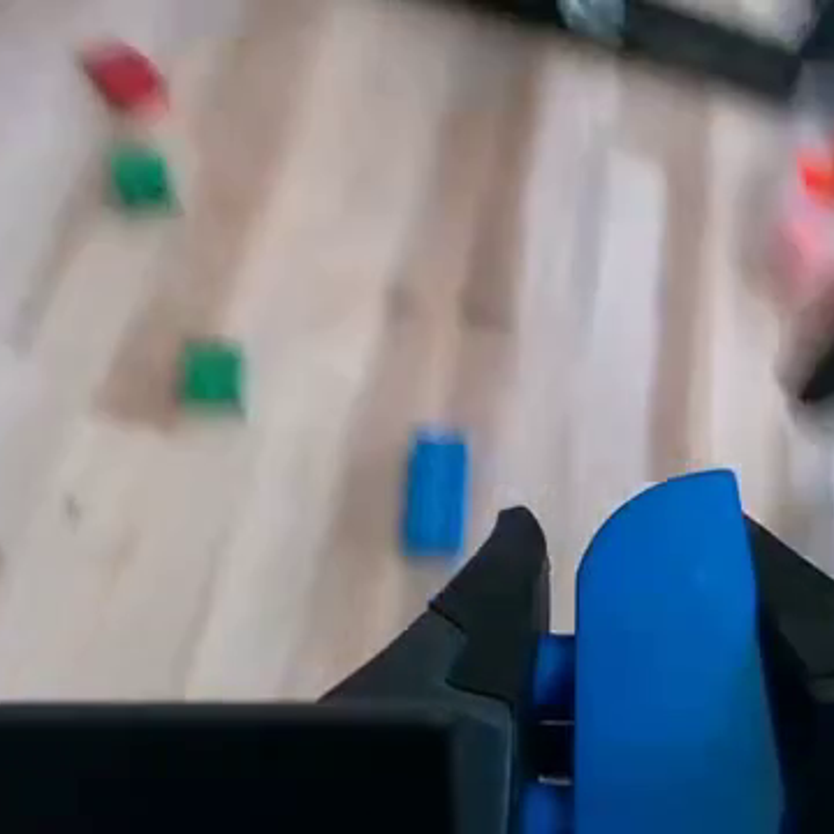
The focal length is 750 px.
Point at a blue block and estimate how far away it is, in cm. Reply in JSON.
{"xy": [434, 522], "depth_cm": 39.2}
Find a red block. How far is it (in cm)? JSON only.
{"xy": [126, 77], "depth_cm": 48.1}
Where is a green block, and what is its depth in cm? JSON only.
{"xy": [211, 357], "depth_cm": 40.0}
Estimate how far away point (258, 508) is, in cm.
39.2
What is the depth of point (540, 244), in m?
0.52
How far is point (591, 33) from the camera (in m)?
0.61
